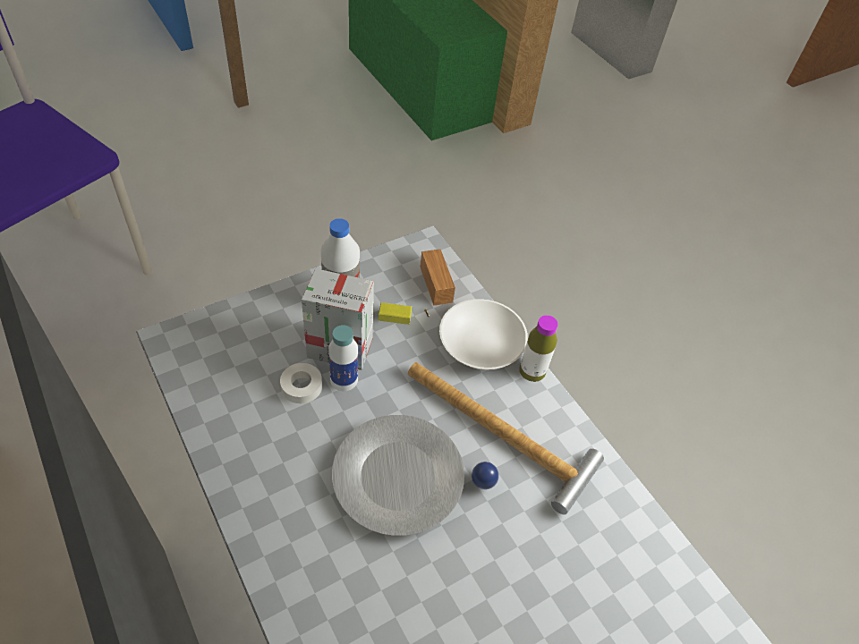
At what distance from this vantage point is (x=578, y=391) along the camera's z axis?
2.17m

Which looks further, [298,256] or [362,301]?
[298,256]

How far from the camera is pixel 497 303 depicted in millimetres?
1237

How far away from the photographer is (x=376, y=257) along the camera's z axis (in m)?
1.33

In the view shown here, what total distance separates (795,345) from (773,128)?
1.23m

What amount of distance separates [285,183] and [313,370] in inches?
65.69

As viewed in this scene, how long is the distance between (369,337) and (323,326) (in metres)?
0.10

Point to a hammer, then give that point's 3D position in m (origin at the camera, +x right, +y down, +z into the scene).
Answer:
[517,440], at (0.132, 0.178, 1.082)

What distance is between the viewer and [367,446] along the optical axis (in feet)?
3.52

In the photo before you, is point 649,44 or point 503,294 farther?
point 649,44

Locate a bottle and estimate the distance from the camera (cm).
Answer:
(539,349), 111.4 cm

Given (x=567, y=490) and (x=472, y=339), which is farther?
(x=472, y=339)

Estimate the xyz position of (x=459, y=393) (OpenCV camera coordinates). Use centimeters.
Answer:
(4.7, 11.1, 112.6)

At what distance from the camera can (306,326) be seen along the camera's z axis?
1111 millimetres

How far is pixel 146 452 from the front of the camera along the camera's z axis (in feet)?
6.37

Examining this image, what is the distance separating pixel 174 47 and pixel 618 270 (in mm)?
2154

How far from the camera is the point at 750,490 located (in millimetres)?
2008

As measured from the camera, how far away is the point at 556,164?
112.40 inches

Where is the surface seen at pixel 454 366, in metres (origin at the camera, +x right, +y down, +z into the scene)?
(0.041, 0.073, 1.188)
